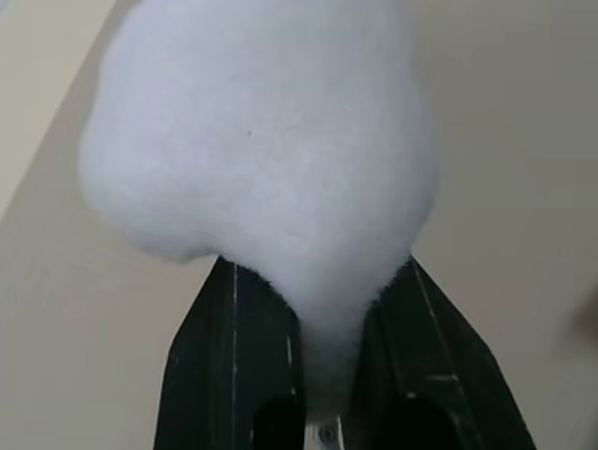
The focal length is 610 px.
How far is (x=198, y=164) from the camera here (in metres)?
0.068

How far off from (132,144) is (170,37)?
1.3 cm

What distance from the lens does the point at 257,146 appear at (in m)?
0.067

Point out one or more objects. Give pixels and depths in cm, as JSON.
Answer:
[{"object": "white fluffy wad", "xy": [263, 105], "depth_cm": 6.7}]

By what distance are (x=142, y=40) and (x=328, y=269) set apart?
3.5cm

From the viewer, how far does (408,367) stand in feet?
0.210

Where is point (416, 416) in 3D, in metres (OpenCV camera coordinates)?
(0.012, 0.019, 0.063)

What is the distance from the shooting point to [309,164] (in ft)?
0.218

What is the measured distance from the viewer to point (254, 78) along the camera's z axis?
0.068 meters

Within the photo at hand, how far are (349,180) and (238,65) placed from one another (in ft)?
0.060

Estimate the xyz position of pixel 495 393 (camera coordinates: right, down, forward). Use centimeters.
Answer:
(2.0, 1.7, 6.6)

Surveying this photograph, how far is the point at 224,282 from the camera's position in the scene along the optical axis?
0.226 ft

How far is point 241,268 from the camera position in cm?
7.1

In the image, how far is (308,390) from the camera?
0.236 feet
